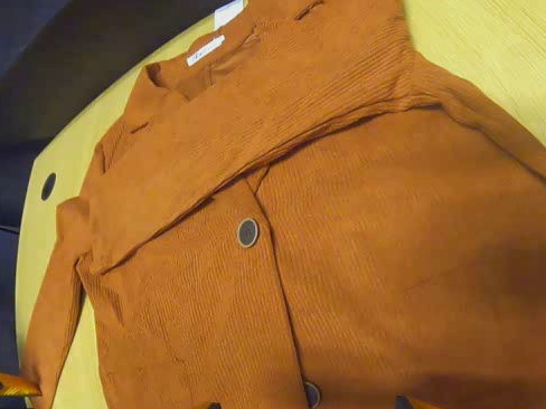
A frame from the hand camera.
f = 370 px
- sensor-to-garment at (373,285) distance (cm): 19.2
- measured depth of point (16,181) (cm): 70.4
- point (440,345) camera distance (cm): 15.8
